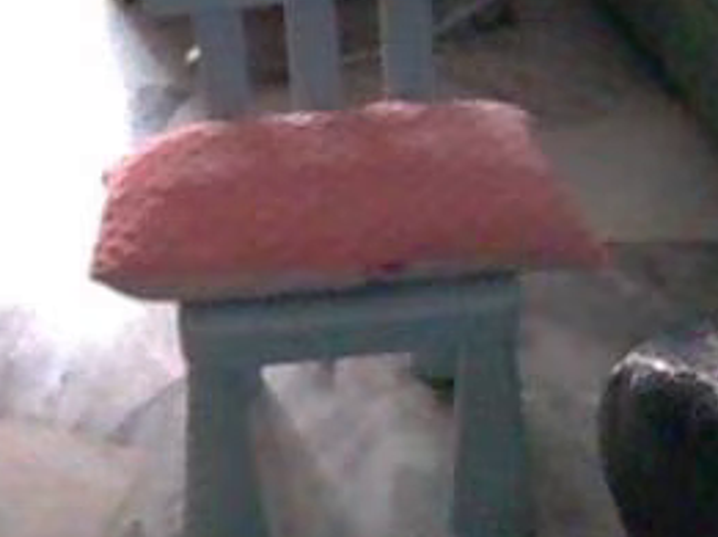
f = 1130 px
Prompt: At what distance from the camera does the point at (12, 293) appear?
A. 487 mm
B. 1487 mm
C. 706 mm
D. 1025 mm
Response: B

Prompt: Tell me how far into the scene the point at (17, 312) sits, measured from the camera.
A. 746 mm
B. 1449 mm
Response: B

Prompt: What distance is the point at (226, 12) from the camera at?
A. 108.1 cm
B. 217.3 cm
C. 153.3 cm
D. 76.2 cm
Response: A

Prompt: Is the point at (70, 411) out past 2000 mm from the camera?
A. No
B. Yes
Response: A

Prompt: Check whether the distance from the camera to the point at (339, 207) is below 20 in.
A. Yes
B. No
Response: B

